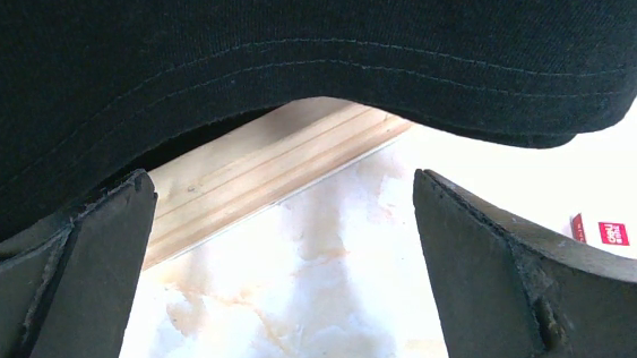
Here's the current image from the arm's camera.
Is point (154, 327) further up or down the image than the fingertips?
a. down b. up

a

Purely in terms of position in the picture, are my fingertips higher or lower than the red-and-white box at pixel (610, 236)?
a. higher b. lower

a

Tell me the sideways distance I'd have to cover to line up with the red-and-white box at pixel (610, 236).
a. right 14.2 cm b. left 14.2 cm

a

